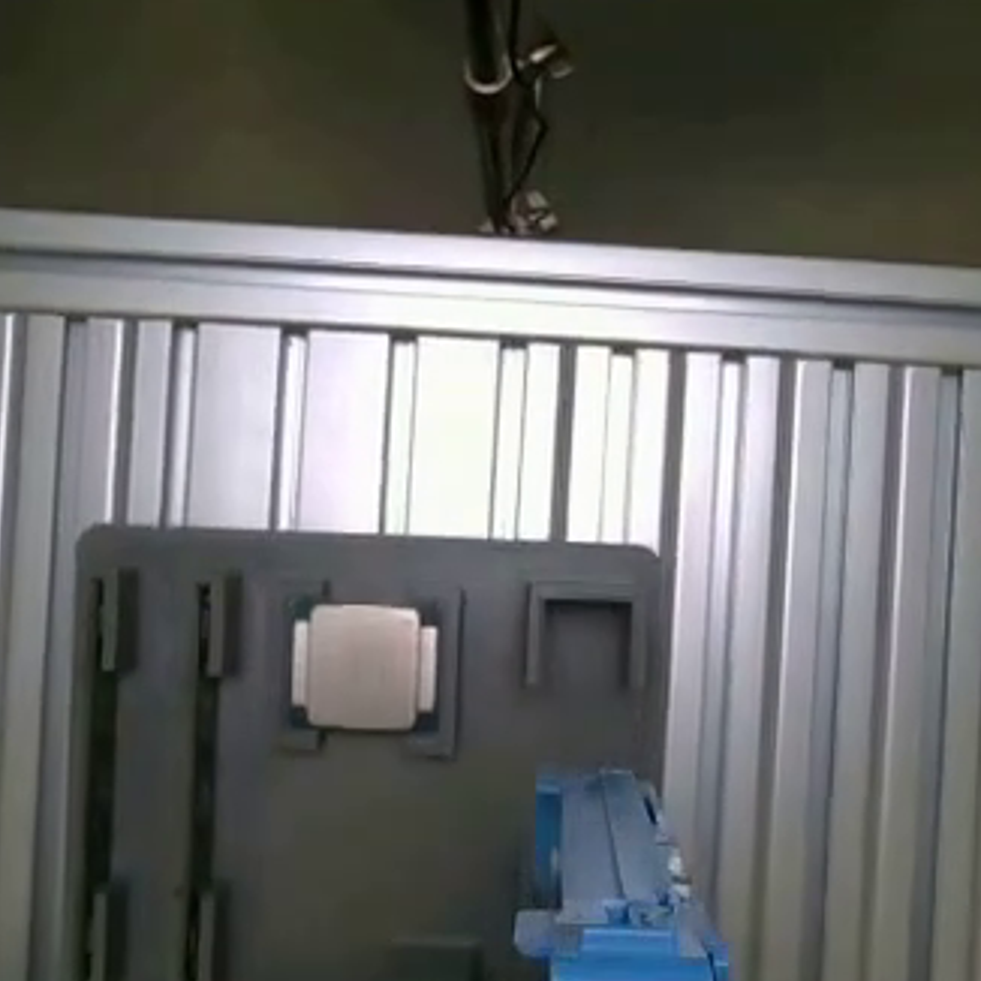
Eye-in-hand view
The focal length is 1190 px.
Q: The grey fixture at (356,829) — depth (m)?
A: 0.41 metres.
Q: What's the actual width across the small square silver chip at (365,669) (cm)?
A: 5 centimetres.
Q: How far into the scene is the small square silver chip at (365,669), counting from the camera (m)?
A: 0.40 metres.
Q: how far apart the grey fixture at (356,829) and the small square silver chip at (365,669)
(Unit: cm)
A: 6 centimetres.
